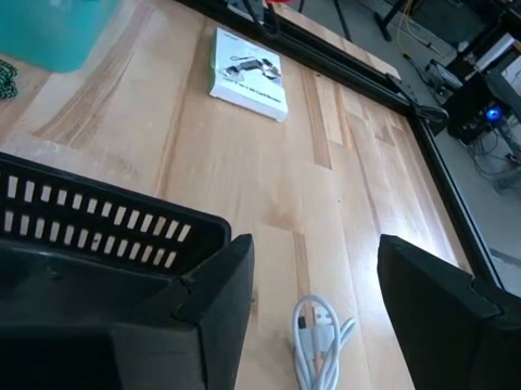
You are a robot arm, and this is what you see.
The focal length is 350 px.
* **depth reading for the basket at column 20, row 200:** 16.9 centimetres
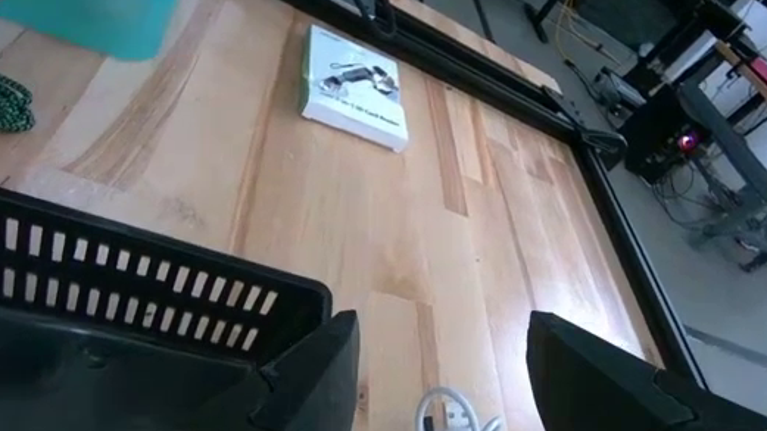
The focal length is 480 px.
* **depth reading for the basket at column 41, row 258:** 16.8 centimetres
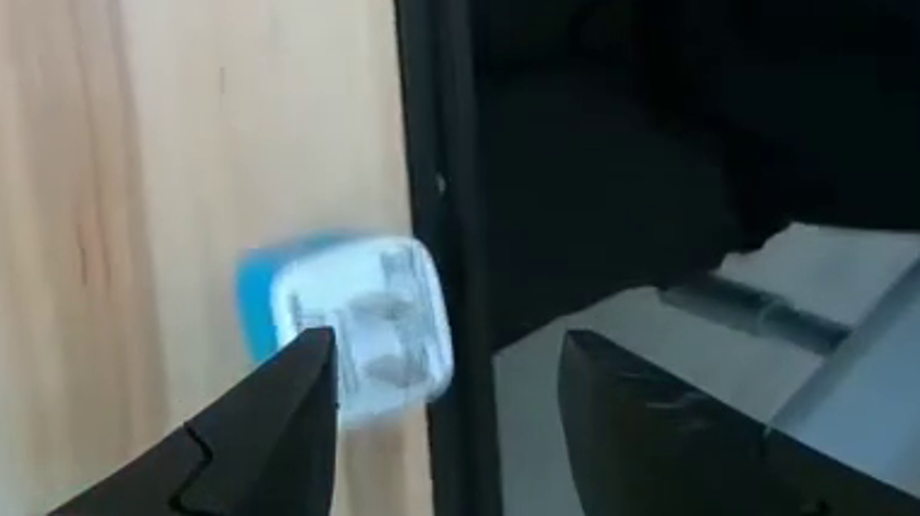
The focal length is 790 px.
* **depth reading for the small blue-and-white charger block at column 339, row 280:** 15.7 centimetres
